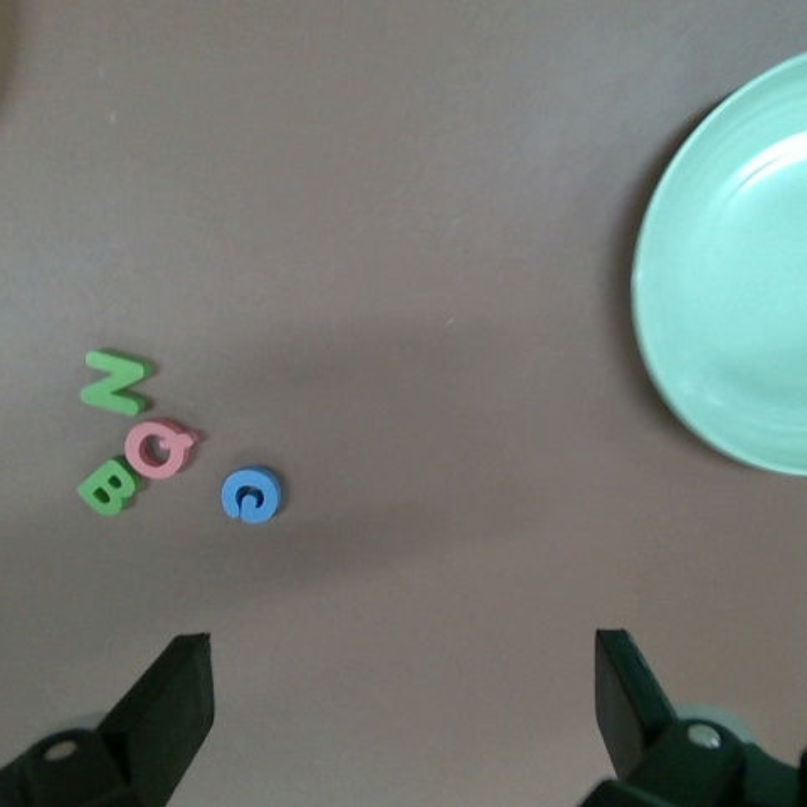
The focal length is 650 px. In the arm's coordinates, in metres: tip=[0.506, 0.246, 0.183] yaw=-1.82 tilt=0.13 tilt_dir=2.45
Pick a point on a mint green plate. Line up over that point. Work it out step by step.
Mint green plate: pixel (806, 273)
Spot straight below the gripper: (442, 434)
Error right in the picture ≈ 0.181 m
Error up in the picture ≈ 0.084 m
Picture right, in the arm's axes = (cos(yaw), sin(yaw)) = (cos(-1.82), sin(-1.82)) = (-0.247, -0.969)
Picture up, in the arm's axes = (-sin(yaw), cos(yaw)) = (0.969, -0.247)
Move = error right · picture right + error up · picture up = 0.181 · (-0.247, -0.969) + 0.084 · (0.969, -0.247) = (0.037, -0.196) m
Goal = tip + move = (0.506, 0.246) + (0.037, -0.196) = (0.543, 0.050) m
Distance to move = √(0.037² + (-0.196)²) = 0.199 m
Lined up before the move (within 0.02 m)? 0.199 ≥ 0.02, so no
